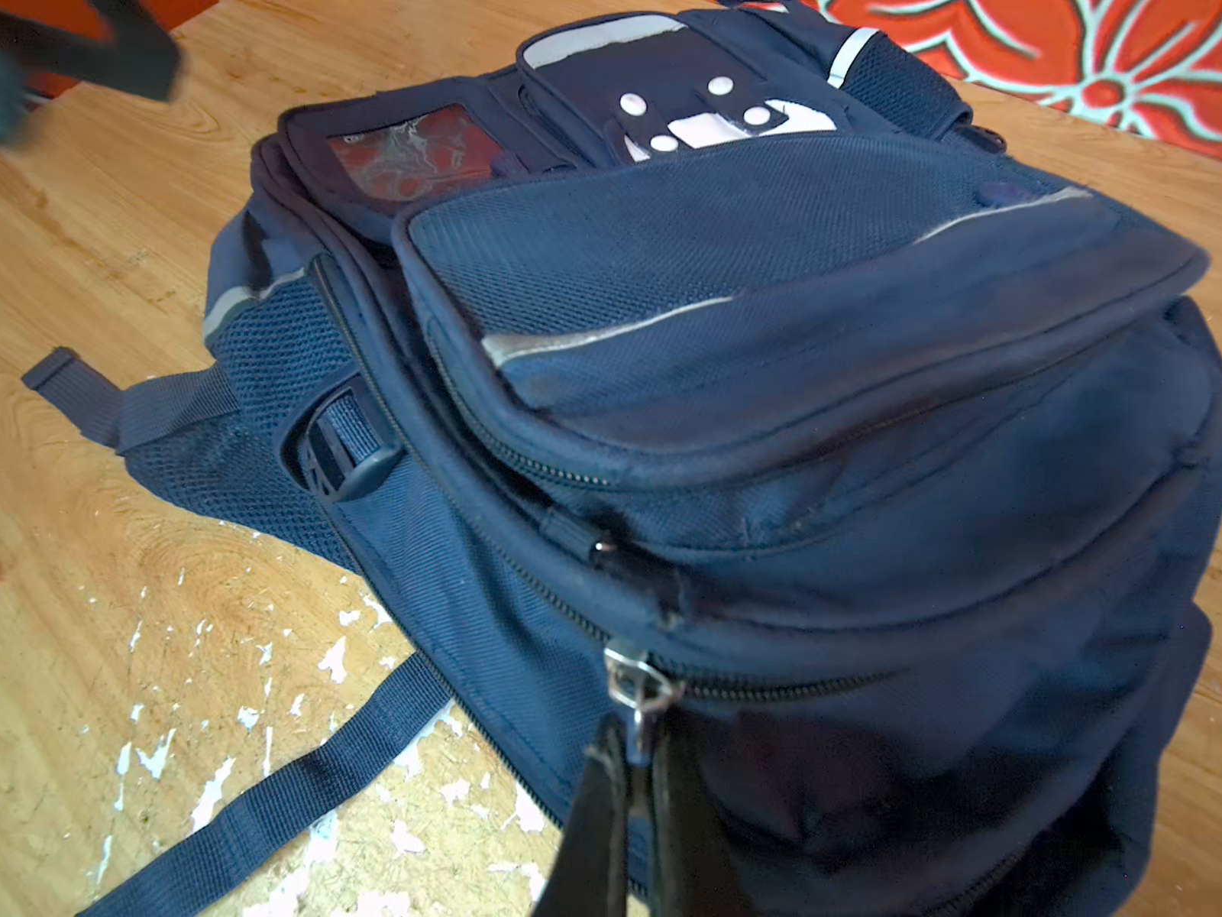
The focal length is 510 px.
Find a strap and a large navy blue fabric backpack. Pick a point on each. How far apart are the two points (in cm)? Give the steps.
Strap: pixel (211, 861), depth ≈ 19.1 cm
Large navy blue fabric backpack: pixel (721, 215), depth ≈ 16.3 cm
Gap across the image ≈ 28.4 cm
Depth gap = 19.1 - 16.3 = 2.8 cm
Distance = √(gap across the image² + depth gap²) = √(28.4² + 2.8²) = 28.5 cm
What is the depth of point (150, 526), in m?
0.26
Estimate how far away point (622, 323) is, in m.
0.12
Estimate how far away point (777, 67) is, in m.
0.30
